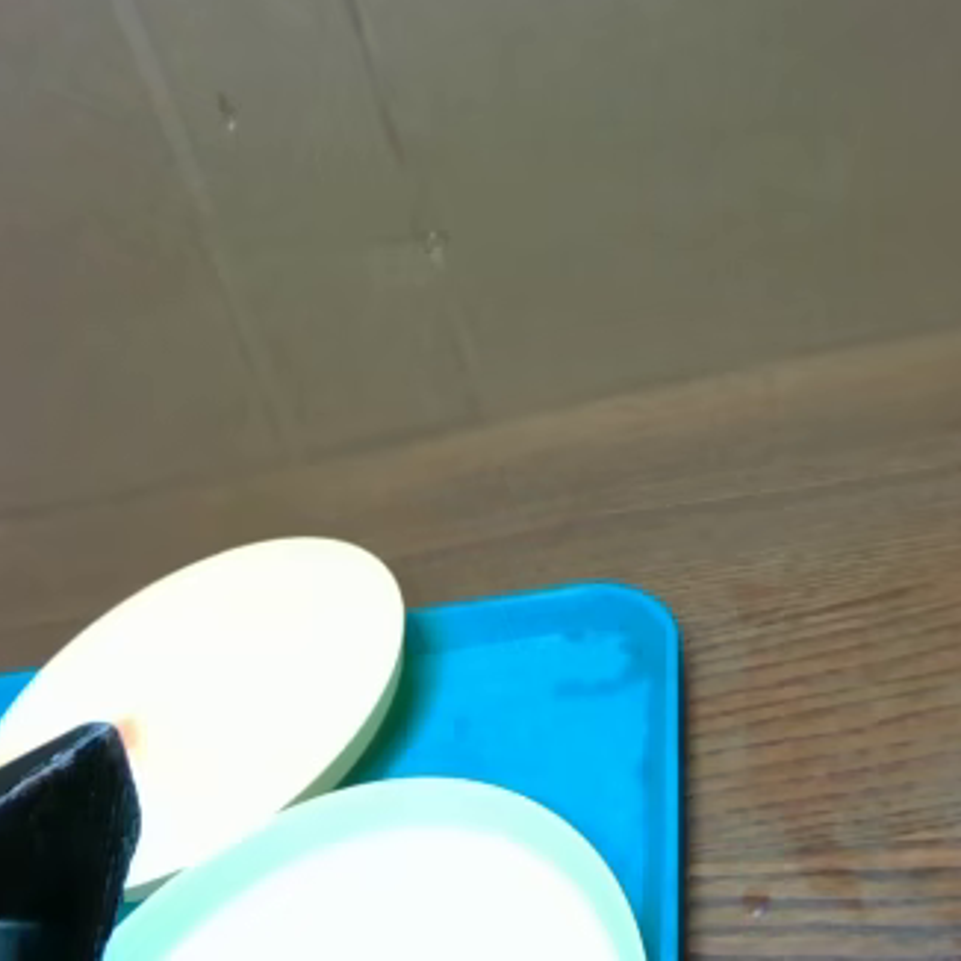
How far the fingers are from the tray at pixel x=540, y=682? 305 mm
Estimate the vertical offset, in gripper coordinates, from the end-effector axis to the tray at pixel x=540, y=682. 186 mm down
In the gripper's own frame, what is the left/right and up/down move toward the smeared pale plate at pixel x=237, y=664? 164 mm to the left, 213 mm down
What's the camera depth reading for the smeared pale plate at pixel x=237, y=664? 443 mm
